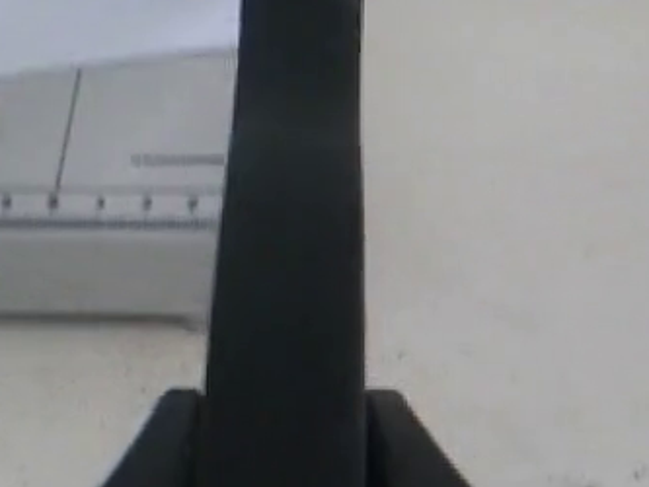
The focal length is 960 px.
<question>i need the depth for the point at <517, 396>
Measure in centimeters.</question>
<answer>about 22.5 cm</answer>
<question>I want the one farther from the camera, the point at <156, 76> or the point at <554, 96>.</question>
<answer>the point at <554, 96></answer>
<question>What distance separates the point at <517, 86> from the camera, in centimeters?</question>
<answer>about 27.7 cm</answer>
